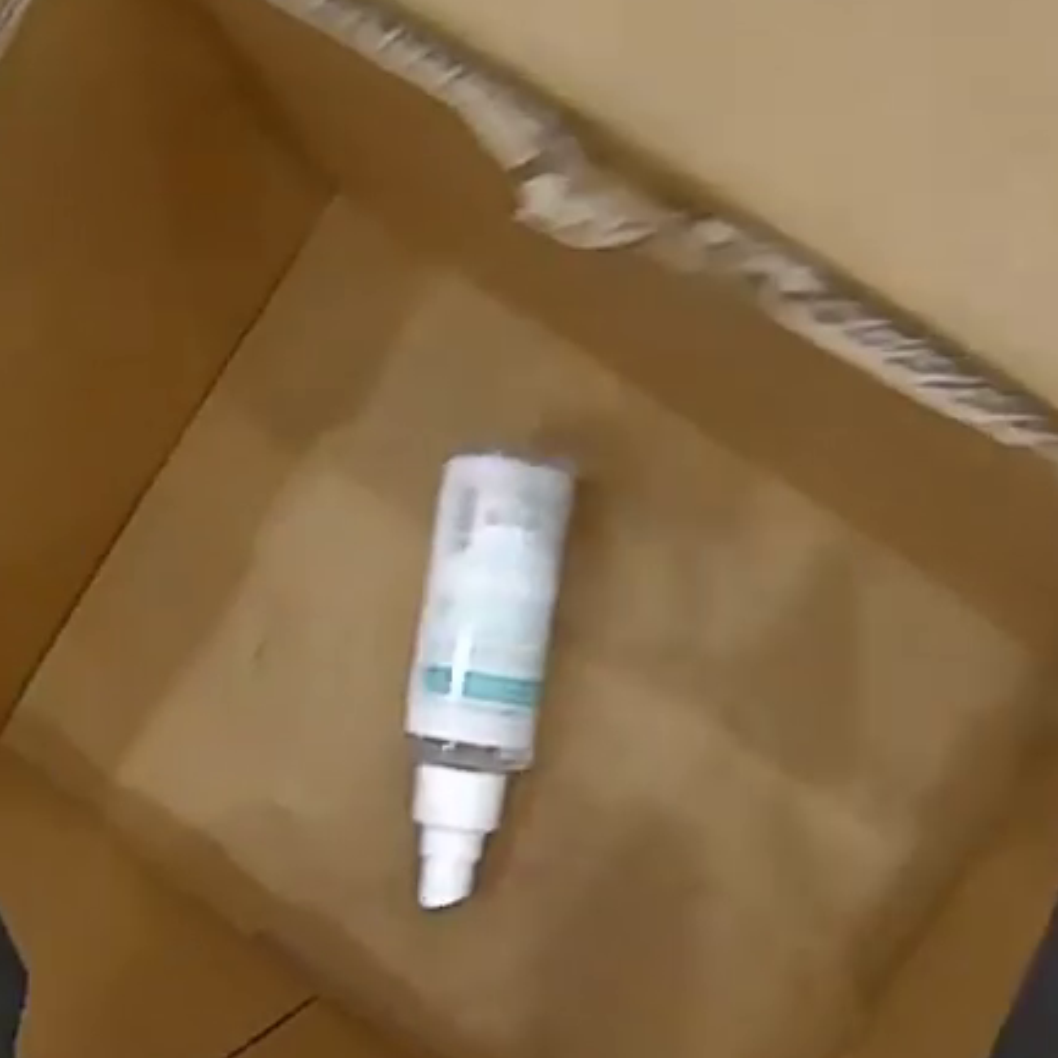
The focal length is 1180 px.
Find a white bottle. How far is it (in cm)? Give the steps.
Pixel: (504, 514)
Edge pixels: (442, 907), (511, 458)
Span in pixels = √((511 - 442)² + (907 - 458)²) = 454 px
Physical span ≈ 13.7 cm
Depth = focal length × physical span / span in pixels = 1180 × 13.7 / 454 = 35.6 cm
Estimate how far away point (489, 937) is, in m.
0.38
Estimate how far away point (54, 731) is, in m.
0.40
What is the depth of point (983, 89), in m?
0.21
